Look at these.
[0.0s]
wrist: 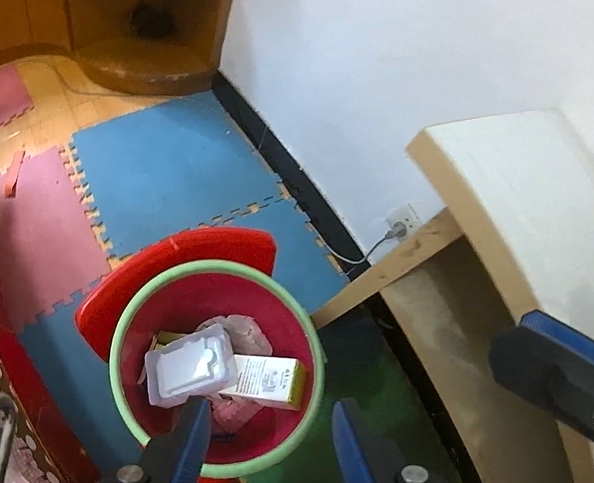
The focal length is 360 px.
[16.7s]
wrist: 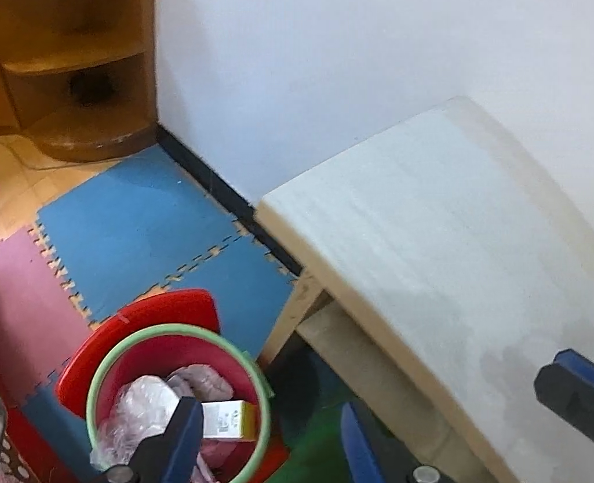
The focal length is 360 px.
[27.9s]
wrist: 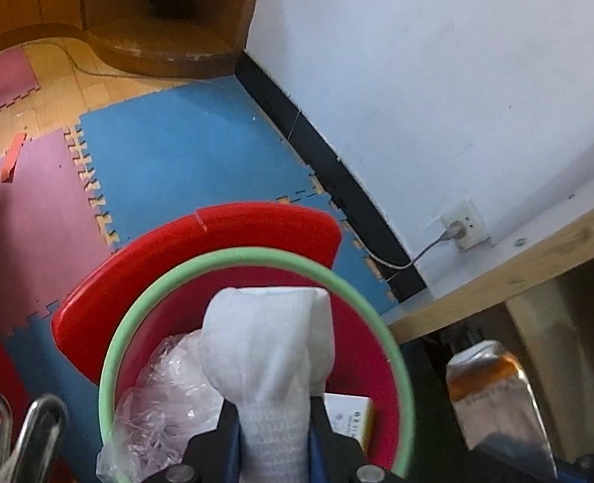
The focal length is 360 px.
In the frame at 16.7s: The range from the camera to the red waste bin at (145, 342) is 45.2 cm.
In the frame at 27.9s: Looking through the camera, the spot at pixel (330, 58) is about 79.1 cm away.
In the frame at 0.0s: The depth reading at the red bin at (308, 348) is 42.0 cm.
